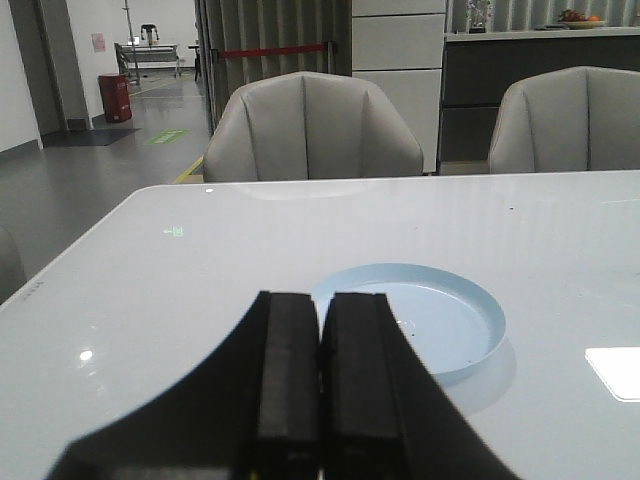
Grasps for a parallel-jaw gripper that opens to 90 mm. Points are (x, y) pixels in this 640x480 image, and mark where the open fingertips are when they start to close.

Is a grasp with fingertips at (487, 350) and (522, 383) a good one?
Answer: No

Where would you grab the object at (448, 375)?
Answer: [[455, 366], [481, 388]]

